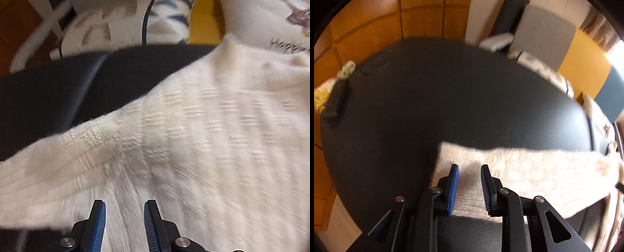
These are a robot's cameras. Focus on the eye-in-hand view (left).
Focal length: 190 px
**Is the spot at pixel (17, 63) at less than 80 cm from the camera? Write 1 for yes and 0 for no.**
1

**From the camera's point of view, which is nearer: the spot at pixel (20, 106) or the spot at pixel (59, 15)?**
spot at pixel (20, 106)

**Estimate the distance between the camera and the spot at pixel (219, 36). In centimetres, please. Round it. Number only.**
56

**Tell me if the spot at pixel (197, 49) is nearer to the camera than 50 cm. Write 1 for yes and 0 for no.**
1

